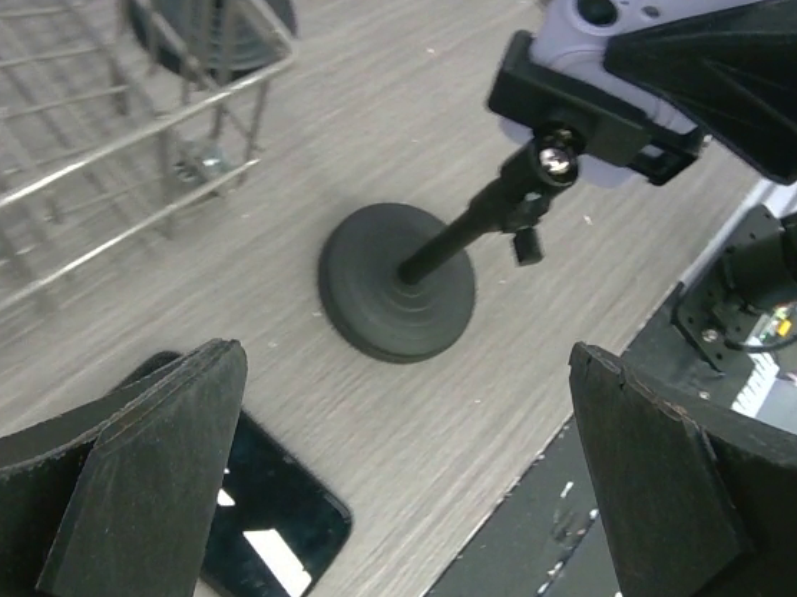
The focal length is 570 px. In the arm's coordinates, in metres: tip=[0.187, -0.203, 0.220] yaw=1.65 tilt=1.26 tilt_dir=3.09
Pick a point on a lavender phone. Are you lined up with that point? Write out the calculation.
Lavender phone: at (647, 9)
Spot straight below the gripper: (276, 427)
Offset right in the image ≈ 0.071 m
Offset up in the image ≈ 0.113 m
Image right, in the arm's axes = (cos(yaw), sin(yaw)) = (cos(1.65), sin(1.65)) = (-0.079, 0.997)
Image up, in the arm's axes = (-sin(yaw), cos(yaw)) = (-0.997, -0.079)
Move = offset right × image right + offset up × image up = 0.071 × (-0.079, 0.997) + 0.113 × (-0.997, -0.079) = (-0.118, 0.062) m
New position = tip + move = (0.187, -0.203) + (-0.118, 0.062) = (0.069, -0.141) m
Distance to move = √((-0.118)² + 0.062²) = 0.133 m
Lined up (within 0.02 m)? 0.133 ≥ 0.02, so no
